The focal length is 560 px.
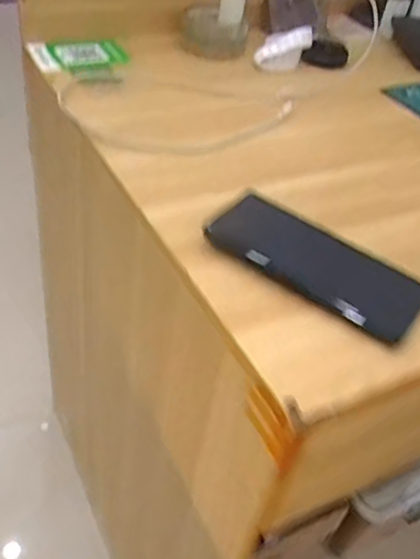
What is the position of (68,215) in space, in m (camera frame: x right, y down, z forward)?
(-0.184, -0.083, 0.710)

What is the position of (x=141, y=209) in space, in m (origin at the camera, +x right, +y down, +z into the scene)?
(-0.058, -0.059, 0.464)

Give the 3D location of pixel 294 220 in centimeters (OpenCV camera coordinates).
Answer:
(6.8, -4.8, 45.3)

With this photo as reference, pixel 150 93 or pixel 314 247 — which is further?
pixel 150 93

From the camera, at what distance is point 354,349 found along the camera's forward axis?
14.90 inches

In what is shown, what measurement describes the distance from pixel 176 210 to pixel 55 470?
0.932 m

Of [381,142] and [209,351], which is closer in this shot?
[209,351]

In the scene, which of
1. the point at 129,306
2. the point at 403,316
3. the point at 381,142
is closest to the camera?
the point at 403,316

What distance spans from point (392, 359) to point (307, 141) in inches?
11.55

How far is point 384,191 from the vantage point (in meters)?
0.551

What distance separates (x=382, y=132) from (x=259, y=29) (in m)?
0.299

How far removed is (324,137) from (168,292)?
0.263 meters

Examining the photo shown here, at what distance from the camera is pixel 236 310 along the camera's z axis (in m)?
0.388

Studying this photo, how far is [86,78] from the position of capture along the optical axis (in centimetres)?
63.8

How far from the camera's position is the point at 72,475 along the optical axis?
114.8cm

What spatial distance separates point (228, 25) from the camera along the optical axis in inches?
29.03

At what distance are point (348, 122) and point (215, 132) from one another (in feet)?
0.510

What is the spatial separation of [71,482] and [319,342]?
92.9cm

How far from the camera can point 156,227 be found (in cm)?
44.7

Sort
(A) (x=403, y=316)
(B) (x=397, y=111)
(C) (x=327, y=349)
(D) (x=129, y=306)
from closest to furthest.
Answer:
(C) (x=327, y=349)
(A) (x=403, y=316)
(D) (x=129, y=306)
(B) (x=397, y=111)

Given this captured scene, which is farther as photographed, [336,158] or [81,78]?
[81,78]

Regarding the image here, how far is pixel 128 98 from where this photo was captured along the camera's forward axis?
24.08 inches

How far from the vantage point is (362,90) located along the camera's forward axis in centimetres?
68.7
